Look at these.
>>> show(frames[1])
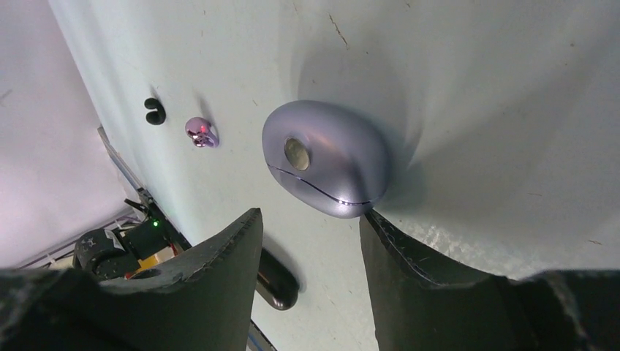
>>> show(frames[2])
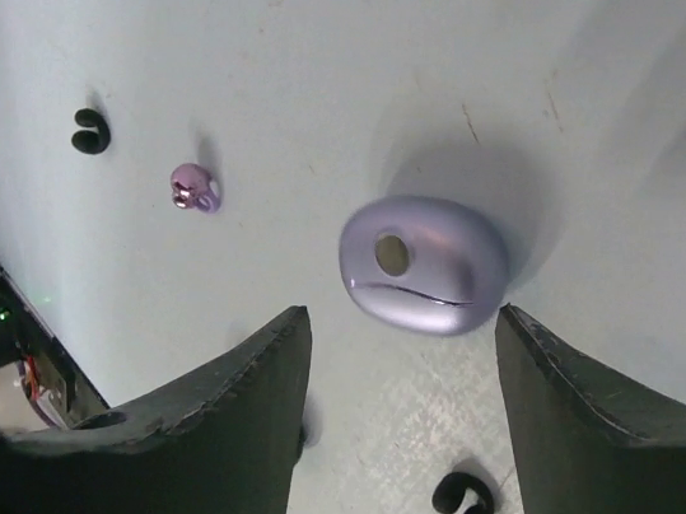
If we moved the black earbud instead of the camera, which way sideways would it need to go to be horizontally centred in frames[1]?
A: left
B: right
B: right

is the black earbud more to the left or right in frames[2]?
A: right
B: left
A: right

